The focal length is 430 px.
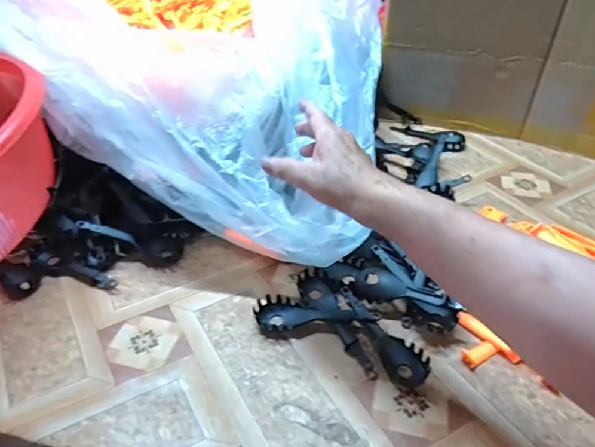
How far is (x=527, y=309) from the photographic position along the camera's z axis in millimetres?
262

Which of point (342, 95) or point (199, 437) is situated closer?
point (199, 437)

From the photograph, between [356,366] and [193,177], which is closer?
[356,366]

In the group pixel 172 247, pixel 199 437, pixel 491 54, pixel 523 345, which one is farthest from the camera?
pixel 491 54

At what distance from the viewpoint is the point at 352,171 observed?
34.9 centimetres

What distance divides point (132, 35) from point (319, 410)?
0.49m

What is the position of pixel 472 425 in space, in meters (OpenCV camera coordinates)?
(0.149, 0.172, 0.366)

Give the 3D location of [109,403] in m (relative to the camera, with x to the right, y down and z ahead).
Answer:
(-0.170, 0.162, 0.390)

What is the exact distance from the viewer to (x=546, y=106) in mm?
678

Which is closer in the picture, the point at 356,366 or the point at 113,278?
the point at 356,366

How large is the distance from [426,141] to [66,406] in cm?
60.4

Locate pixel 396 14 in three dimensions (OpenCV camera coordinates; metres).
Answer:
(0.154, -0.325, 0.668)

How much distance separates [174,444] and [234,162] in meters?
0.28

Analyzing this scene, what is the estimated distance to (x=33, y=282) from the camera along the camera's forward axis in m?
0.49

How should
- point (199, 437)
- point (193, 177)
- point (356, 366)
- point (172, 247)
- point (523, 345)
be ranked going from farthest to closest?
point (172, 247) > point (193, 177) > point (356, 366) > point (199, 437) > point (523, 345)

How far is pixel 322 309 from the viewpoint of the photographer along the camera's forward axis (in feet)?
1.47

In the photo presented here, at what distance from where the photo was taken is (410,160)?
651mm

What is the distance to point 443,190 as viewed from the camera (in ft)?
1.79

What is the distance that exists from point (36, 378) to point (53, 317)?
0.239 ft

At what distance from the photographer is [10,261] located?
0.50 meters

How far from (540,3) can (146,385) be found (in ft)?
2.29

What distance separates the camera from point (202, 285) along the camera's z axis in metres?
0.49

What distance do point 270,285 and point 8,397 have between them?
10.53 inches
